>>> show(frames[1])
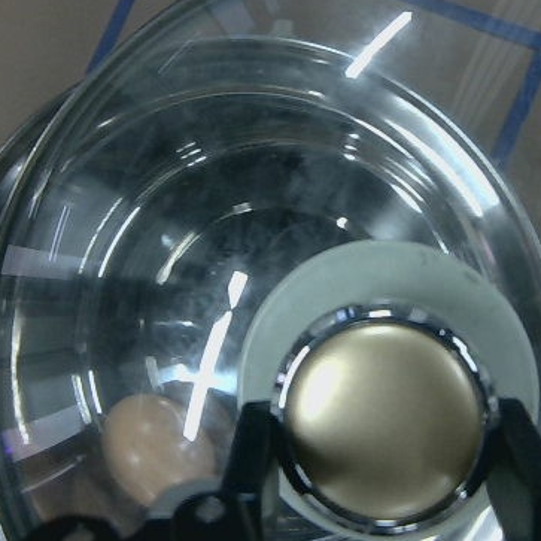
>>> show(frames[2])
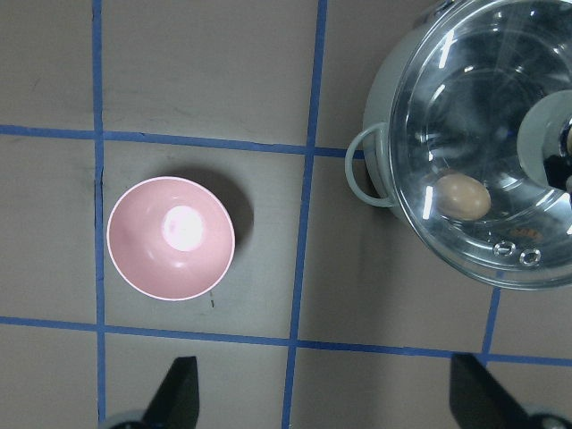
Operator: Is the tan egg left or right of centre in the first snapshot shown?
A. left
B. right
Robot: A.
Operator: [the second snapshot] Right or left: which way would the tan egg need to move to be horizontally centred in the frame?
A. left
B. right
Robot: A.
